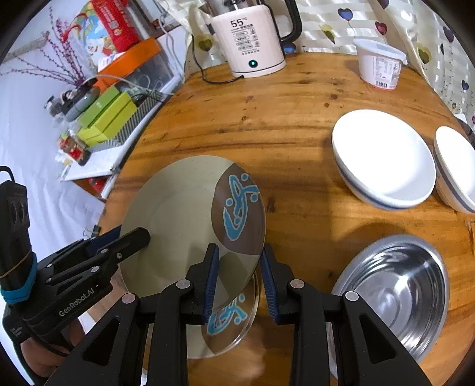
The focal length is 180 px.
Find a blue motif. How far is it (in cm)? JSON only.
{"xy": [234, 227], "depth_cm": 12.9}
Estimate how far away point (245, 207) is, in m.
0.13
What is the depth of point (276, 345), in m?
0.13
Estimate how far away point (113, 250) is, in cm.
11.9
